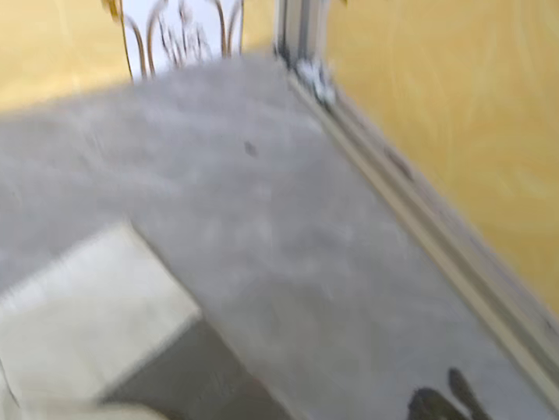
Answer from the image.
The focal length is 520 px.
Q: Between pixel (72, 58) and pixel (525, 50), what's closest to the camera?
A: Pixel (525, 50).
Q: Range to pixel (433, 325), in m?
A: 0.35 m.
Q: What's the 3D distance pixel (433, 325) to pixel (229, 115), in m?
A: 0.22 m.
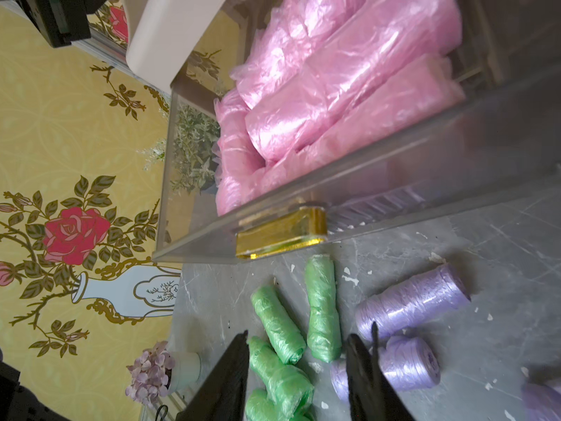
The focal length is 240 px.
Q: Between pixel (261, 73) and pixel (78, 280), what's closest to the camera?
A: Pixel (261, 73).
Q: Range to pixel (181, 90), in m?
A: 0.19 m.
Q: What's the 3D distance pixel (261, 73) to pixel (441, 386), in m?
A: 0.28 m.
